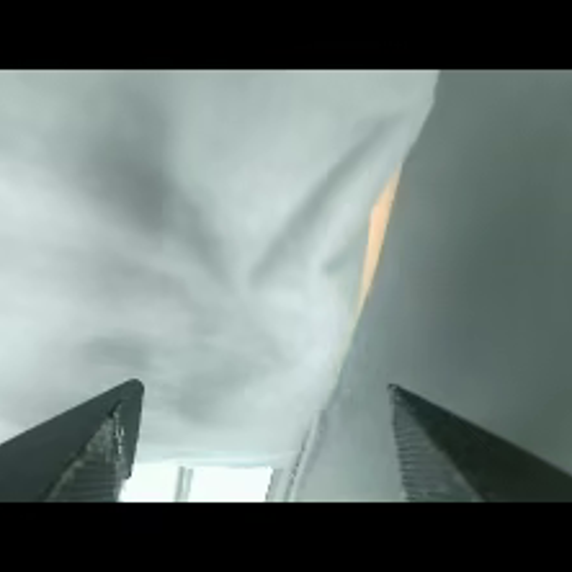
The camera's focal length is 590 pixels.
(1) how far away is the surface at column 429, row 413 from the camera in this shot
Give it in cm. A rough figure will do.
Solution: 14
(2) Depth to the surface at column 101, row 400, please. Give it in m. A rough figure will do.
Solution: 0.14
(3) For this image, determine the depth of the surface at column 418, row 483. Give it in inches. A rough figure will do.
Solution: 6
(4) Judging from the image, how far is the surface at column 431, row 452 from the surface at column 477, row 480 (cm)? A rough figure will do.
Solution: 2
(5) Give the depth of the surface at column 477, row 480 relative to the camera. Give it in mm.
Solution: 115
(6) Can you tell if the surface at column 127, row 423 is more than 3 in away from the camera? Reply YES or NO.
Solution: YES.
